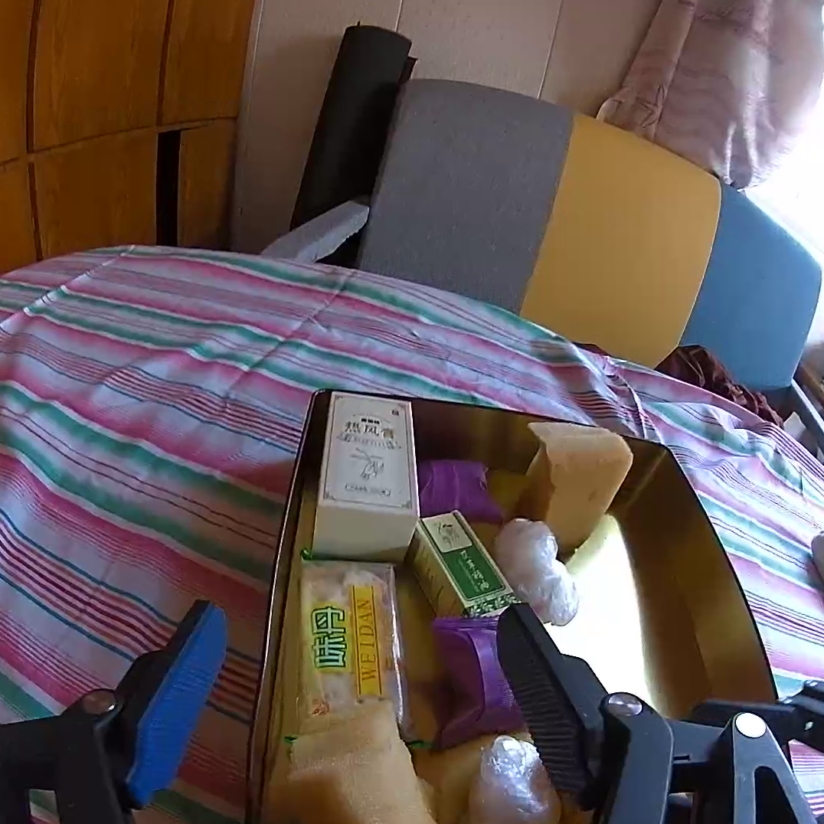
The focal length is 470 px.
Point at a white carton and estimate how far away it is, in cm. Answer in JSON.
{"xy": [369, 479], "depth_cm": 24.5}
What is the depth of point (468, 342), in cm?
47.5
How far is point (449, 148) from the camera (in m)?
0.810
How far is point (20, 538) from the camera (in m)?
0.235
